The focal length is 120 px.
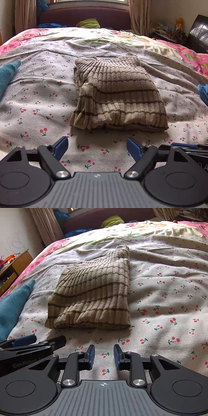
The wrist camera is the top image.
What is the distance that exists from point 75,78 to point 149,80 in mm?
185

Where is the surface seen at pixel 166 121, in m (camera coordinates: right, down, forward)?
(0.124, 0.032, 0.212)

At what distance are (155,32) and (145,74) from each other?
1823mm

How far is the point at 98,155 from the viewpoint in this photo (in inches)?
6.41

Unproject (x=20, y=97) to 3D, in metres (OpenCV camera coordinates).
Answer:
(-0.198, -0.018, 0.233)

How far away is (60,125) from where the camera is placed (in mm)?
202

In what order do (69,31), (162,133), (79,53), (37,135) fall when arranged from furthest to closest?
(69,31) > (79,53) > (162,133) > (37,135)

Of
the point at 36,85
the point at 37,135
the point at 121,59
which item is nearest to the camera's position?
the point at 37,135

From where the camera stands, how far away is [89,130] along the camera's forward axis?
0.198 meters

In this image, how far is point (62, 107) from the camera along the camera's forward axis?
0.244 meters

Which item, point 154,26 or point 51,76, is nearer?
point 51,76

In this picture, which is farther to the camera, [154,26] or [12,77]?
[154,26]

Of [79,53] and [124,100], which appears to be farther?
[79,53]

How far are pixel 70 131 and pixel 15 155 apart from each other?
125 millimetres

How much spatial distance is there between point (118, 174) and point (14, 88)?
0.326 meters

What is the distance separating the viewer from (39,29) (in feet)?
3.173

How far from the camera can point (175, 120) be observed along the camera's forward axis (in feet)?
0.842

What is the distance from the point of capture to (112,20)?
1.711 meters

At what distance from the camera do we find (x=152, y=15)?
1516 mm

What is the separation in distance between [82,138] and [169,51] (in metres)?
0.830

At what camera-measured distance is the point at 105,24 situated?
175.3 centimetres

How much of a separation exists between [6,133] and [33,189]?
0.553ft

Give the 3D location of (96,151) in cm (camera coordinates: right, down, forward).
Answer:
(-1.1, 7.1, 16.7)
